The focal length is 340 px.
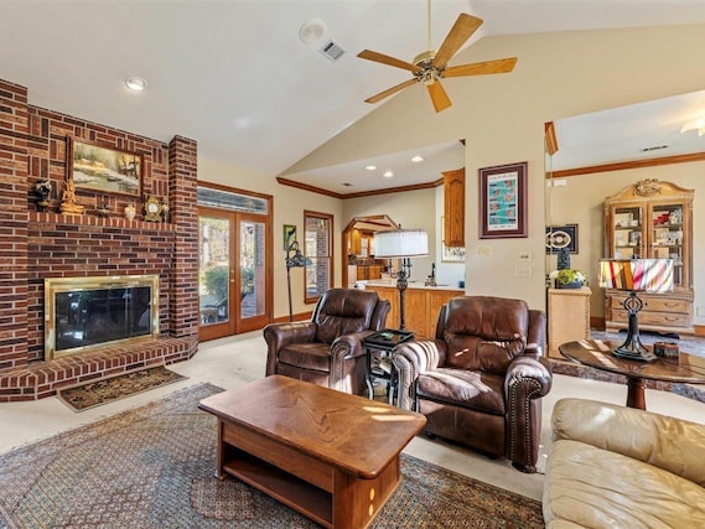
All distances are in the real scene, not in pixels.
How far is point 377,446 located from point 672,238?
6.12m

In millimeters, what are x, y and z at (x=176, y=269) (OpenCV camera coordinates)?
(-2332, 68, 4434)

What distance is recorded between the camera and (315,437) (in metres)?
1.60

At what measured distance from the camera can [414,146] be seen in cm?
468

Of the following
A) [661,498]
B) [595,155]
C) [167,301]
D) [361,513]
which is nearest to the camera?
[661,498]

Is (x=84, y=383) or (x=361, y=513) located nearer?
(x=361, y=513)

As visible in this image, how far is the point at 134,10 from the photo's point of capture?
2.74 m

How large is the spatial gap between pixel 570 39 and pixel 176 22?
3902mm

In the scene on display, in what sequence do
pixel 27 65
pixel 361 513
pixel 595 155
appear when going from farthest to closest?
pixel 595 155
pixel 27 65
pixel 361 513

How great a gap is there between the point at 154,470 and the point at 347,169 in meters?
4.79

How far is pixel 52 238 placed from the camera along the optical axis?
343cm

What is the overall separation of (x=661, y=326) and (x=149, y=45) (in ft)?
24.1

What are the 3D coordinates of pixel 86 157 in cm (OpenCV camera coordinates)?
(-298, -119, 370)

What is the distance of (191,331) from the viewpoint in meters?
4.53

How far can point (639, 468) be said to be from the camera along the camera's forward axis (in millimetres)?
1428

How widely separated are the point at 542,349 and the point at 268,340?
229cm

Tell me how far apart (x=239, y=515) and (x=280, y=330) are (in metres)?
1.71

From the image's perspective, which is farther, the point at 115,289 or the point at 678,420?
the point at 115,289

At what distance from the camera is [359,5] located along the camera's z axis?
333 centimetres

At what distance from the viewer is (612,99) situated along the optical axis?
11.7 feet

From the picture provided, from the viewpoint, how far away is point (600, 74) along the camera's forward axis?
3.61 m

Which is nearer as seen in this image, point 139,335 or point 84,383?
point 84,383

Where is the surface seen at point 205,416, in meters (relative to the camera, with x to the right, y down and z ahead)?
(-1.17, 1.21, 2.66)
